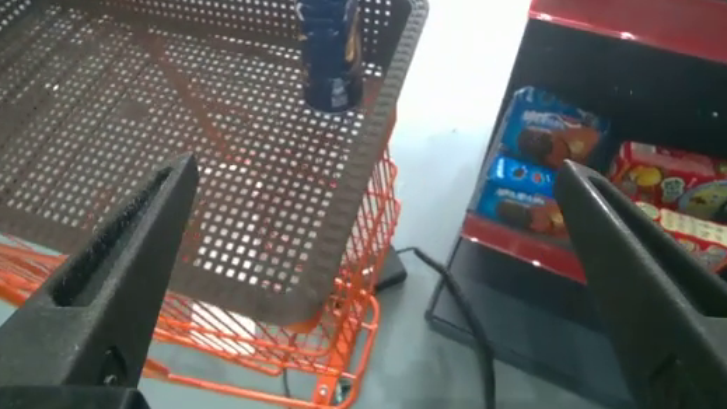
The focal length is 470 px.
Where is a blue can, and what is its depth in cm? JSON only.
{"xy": [334, 69], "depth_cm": 42.5}
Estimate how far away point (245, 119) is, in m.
0.49
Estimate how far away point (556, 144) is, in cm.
71.4
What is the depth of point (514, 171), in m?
0.66
